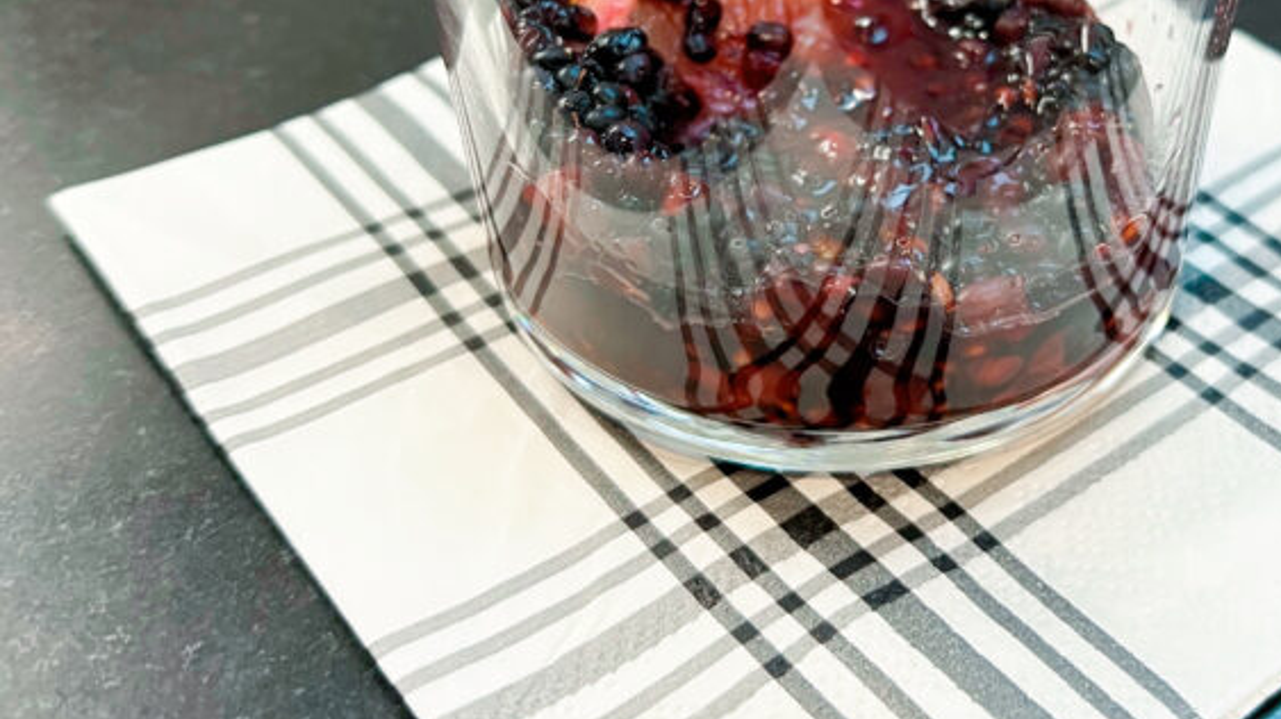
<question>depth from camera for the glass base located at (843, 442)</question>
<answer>Approximately 267 millimetres</answer>
